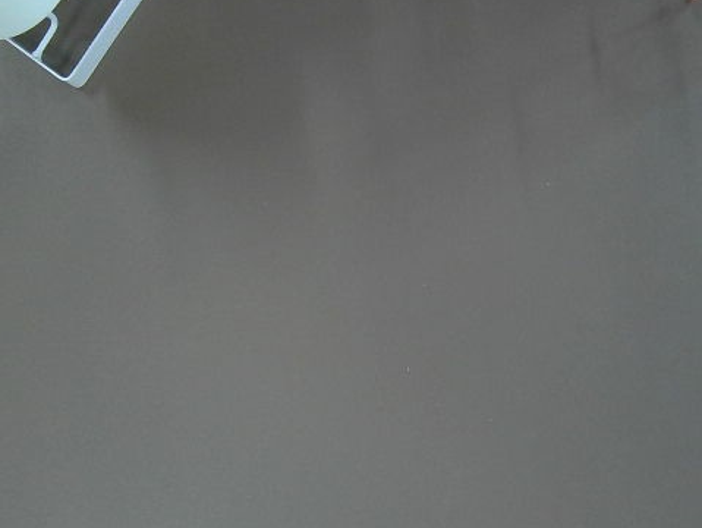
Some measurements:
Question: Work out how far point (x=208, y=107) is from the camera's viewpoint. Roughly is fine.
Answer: ~39 centimetres

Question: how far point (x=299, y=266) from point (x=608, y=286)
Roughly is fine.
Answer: ~17 centimetres

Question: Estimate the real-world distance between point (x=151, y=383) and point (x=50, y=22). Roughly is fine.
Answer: ~21 centimetres

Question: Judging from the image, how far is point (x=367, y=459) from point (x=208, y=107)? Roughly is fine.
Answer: ~22 centimetres

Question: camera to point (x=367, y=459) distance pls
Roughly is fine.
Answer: ~37 centimetres

